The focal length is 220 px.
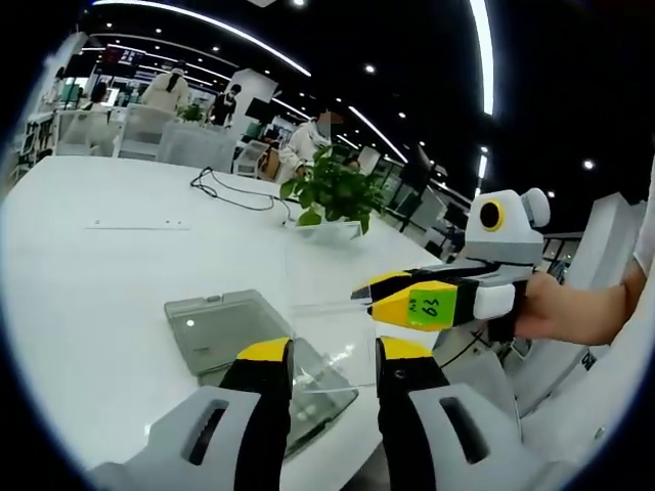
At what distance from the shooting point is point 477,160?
12.164 feet

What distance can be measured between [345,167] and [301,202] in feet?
0.611

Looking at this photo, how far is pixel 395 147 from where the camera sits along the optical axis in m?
5.018

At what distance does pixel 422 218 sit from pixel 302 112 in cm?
425.0

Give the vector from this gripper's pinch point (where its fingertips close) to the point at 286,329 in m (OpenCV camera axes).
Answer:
(-0.071, 0.067, 0.178)

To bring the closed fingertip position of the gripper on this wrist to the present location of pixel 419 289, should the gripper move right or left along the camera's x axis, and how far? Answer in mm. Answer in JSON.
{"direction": "right", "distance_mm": 44}

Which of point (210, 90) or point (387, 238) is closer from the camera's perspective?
point (387, 238)

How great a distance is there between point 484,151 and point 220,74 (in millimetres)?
6845

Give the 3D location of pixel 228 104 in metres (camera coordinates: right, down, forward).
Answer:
(-1.871, -2.522, 2.971)

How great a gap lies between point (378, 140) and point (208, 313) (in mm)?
5797

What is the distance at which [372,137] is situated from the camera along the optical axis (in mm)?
5097

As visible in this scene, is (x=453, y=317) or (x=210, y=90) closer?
(x=453, y=317)

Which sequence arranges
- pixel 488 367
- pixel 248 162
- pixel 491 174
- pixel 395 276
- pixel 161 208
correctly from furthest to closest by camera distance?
1. pixel 491 174
2. pixel 248 162
3. pixel 161 208
4. pixel 488 367
5. pixel 395 276

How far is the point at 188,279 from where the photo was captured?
12.31 inches

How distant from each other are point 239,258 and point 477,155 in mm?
4959

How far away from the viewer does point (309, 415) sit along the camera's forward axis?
20.7 cm

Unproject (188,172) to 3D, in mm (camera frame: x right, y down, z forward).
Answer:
(-635, -318, 764)

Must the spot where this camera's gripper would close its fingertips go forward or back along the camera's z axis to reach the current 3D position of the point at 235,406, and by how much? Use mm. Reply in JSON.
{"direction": "back", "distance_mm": 68}

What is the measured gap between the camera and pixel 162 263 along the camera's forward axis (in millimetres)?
302

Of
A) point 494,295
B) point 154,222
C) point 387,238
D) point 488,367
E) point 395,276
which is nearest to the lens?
point 494,295

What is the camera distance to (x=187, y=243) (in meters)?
0.390

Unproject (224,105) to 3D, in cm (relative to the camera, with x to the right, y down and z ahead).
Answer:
(-193.3, -248.8, 293.4)

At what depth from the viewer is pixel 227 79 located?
4024 mm

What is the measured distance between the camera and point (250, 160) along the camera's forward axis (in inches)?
105.44

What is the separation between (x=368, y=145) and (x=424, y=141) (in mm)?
1454

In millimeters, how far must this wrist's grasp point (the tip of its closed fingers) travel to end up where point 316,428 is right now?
142

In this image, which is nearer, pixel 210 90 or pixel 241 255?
pixel 241 255
